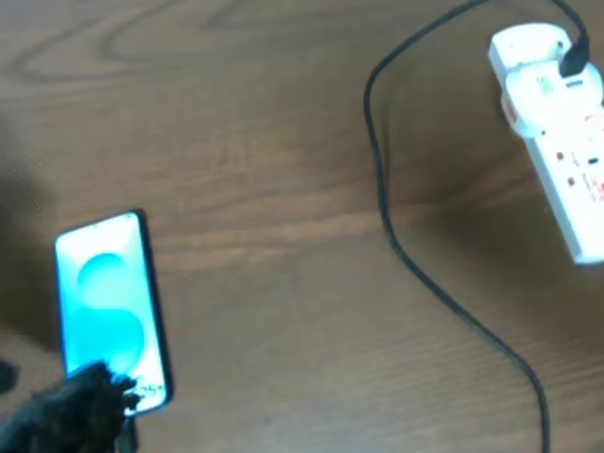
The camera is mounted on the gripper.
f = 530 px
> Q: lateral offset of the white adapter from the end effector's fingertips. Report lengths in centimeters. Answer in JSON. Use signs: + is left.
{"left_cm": -14.3}
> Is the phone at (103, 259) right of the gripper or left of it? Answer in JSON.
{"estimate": "left"}
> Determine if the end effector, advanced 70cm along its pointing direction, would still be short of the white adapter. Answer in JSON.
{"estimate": false}
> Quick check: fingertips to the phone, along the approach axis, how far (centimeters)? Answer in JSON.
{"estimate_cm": 29.8}
